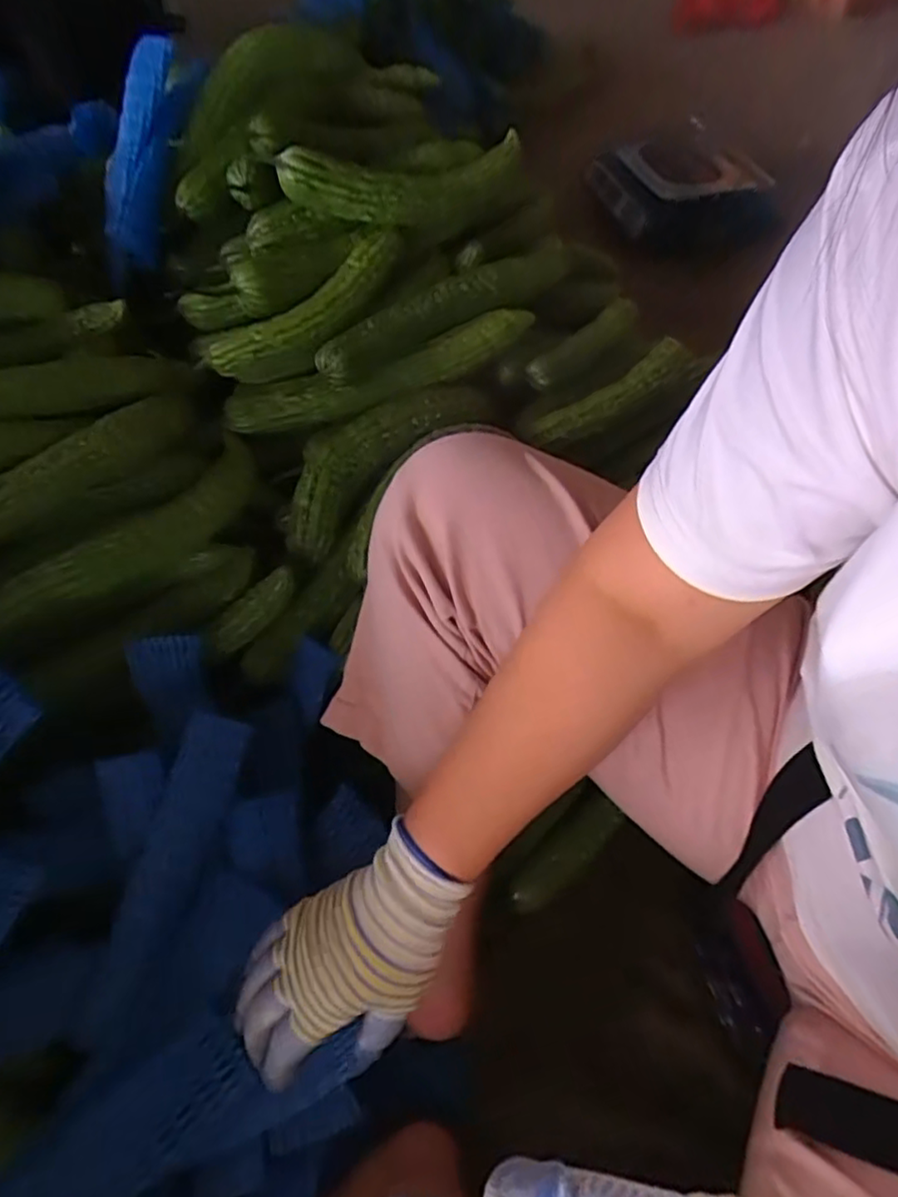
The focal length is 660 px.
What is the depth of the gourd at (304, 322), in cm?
62.8
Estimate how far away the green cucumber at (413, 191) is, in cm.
64.5
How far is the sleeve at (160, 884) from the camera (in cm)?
50.8
